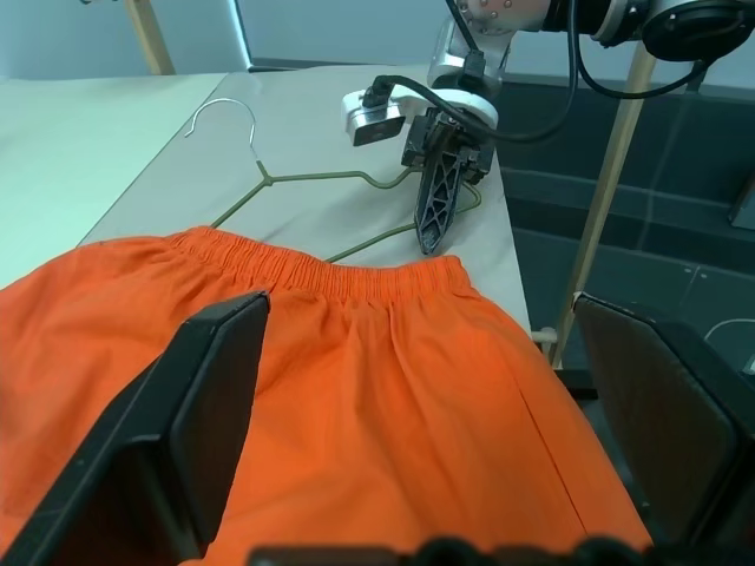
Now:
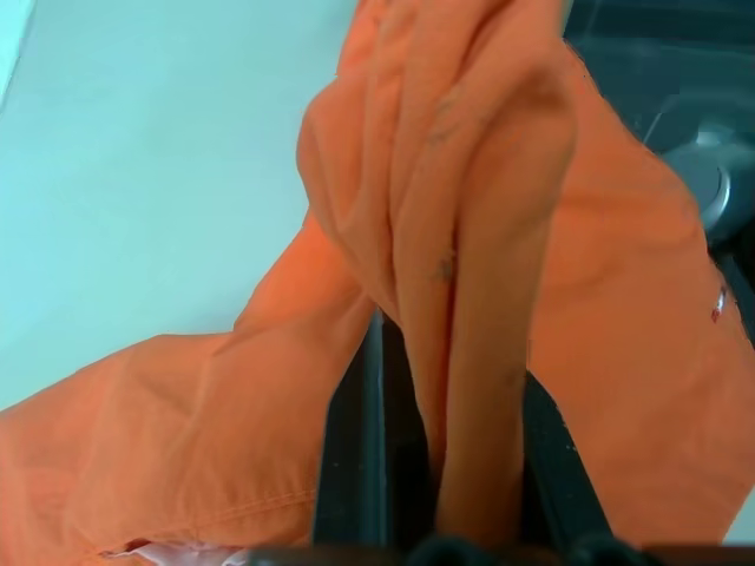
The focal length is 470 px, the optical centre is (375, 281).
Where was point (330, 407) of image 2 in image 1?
on the gripper
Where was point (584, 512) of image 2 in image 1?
on the gripper
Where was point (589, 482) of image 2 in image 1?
on the gripper
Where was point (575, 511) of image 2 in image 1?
on the gripper
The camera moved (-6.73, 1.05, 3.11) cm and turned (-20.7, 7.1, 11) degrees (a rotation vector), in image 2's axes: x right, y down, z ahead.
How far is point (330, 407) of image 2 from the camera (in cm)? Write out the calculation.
Match in image 1: it moves with the camera, so can't triangulate
Depth ≈ 6.8 cm
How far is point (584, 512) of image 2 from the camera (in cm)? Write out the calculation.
Match in image 1: it moves with the camera, so can't triangulate
Depth ≈ 5.7 cm
